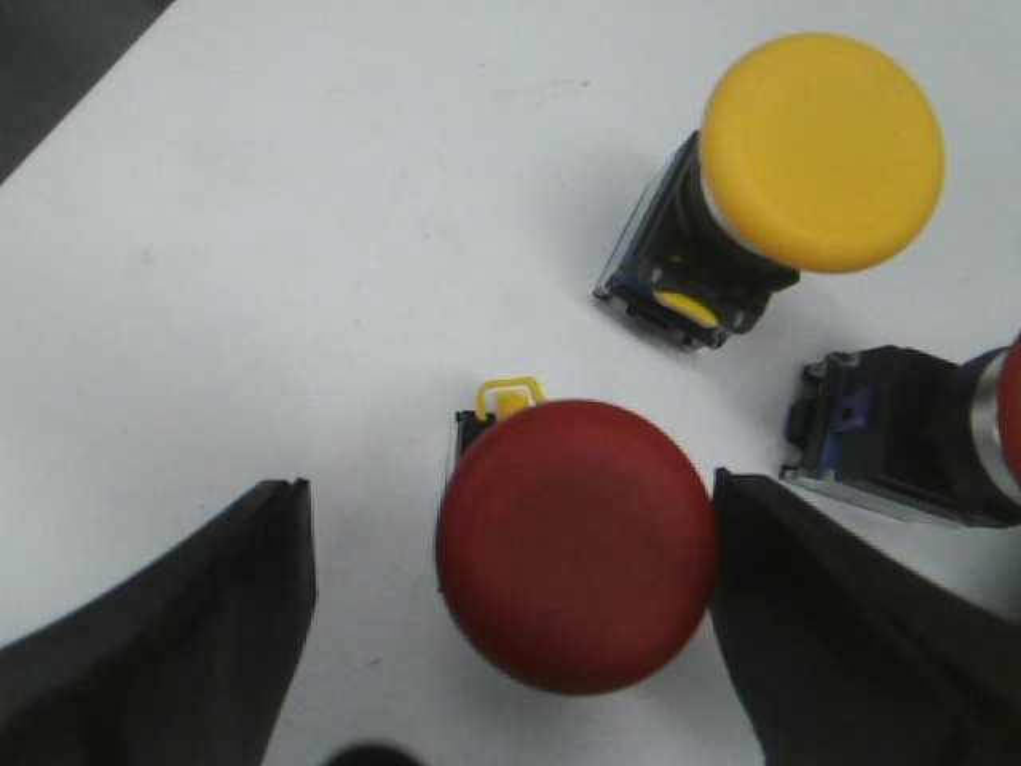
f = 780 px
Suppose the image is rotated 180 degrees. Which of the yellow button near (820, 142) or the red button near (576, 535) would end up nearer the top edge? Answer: The red button
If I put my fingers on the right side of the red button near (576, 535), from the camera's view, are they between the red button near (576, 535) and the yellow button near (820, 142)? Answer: Yes
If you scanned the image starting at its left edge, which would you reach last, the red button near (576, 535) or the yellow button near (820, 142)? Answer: The yellow button
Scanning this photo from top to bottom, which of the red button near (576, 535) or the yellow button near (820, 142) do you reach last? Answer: The red button
